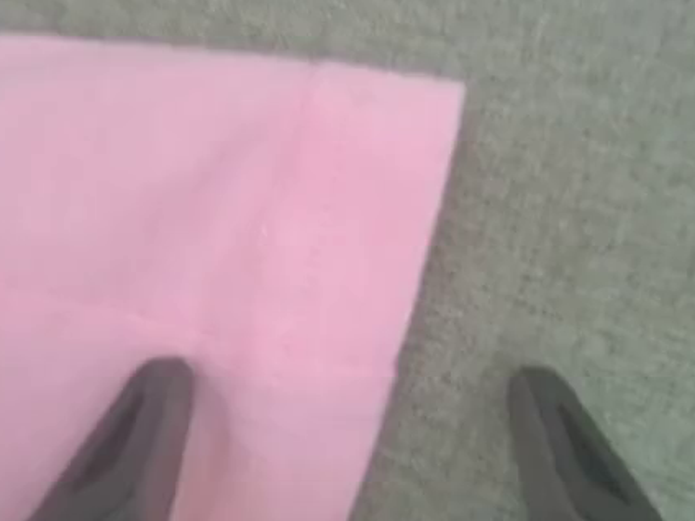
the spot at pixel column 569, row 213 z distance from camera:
4 in
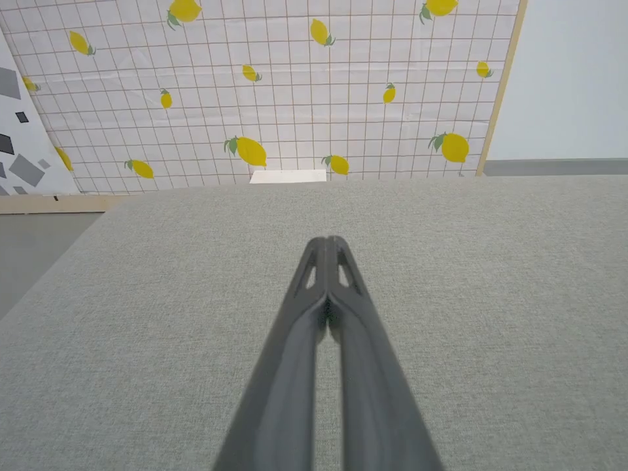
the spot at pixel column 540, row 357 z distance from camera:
8 in
